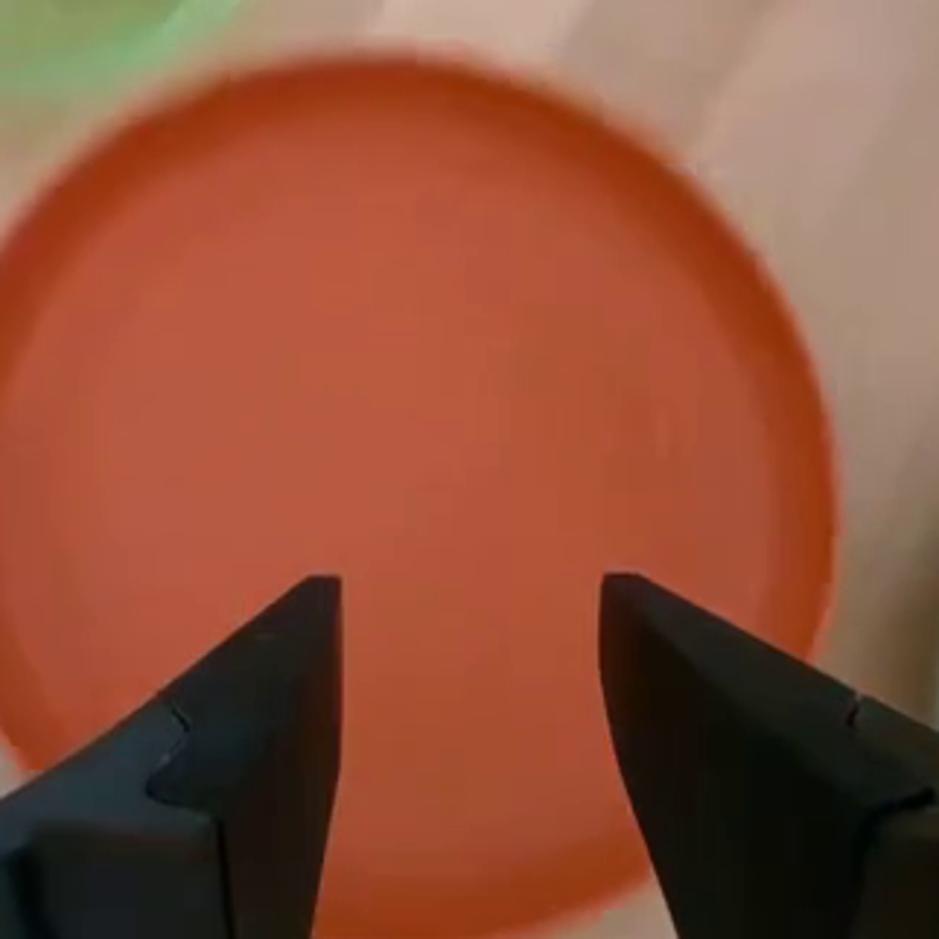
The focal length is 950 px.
the red-orange plate at column 386, row 427 sideways correction (meters):
left 0.009
forward fingertip travel left to the red-orange plate at column 386, row 427 (meters):
0.127
